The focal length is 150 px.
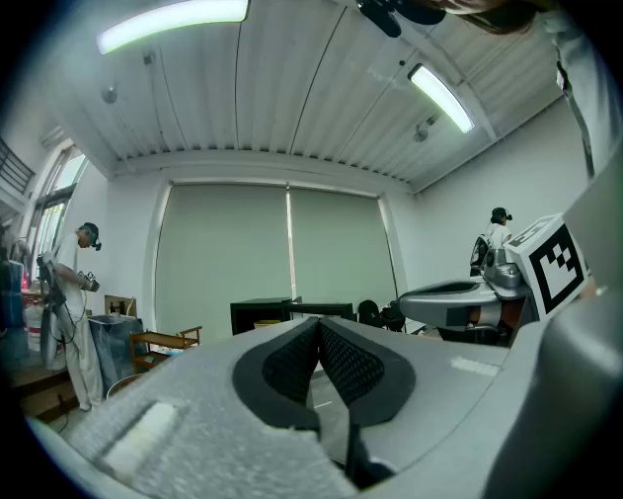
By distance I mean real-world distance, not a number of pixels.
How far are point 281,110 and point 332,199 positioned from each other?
1438mm

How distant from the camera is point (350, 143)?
1.790 m

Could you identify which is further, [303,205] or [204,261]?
[303,205]

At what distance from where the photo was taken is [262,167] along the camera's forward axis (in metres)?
1.842

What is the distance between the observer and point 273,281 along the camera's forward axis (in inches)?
69.55

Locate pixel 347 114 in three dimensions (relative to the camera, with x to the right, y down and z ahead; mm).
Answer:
(403, -1563, 1335)

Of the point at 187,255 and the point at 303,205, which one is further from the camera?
the point at 303,205

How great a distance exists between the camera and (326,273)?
2007 mm

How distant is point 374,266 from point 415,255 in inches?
34.04

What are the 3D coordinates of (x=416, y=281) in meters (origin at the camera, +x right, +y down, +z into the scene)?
(1.818, 0.558, 2.251)

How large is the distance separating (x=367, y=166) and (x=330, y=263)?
1.773 m

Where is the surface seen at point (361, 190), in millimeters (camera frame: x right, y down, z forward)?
(874, -1033, 2411)

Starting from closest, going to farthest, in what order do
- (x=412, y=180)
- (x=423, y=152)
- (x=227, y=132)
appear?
(x=227, y=132)
(x=423, y=152)
(x=412, y=180)

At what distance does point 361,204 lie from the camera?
8.253 ft

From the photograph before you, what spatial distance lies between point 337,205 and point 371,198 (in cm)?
84.6

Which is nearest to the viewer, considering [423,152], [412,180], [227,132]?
[227,132]

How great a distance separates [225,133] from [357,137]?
67.29 inches

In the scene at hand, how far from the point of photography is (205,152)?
4.996 ft

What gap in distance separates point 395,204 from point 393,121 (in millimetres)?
1476

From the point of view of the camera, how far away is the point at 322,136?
1662 mm

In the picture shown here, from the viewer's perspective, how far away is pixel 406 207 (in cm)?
260.0

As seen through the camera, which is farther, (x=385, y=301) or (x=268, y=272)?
(x=385, y=301)

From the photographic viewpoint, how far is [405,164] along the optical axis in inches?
84.82
